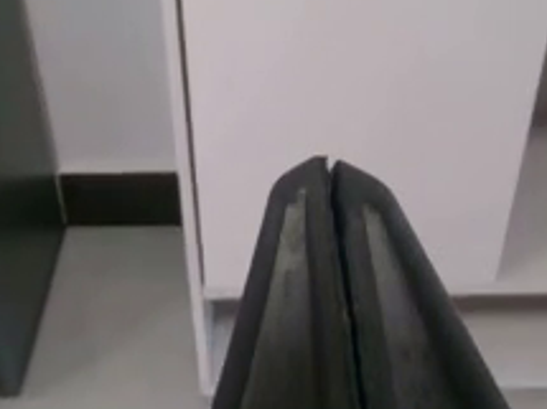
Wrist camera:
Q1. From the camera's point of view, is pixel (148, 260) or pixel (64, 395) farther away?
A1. pixel (148, 260)

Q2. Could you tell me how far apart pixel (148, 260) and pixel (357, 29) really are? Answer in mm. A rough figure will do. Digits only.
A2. 443

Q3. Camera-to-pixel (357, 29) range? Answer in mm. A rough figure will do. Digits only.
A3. 564

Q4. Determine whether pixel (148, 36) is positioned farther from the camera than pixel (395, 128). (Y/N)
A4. Y

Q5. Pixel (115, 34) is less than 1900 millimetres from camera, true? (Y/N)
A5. Y

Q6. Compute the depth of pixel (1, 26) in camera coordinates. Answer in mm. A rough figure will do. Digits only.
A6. 763

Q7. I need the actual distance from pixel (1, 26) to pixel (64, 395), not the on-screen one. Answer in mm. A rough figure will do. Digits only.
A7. 343

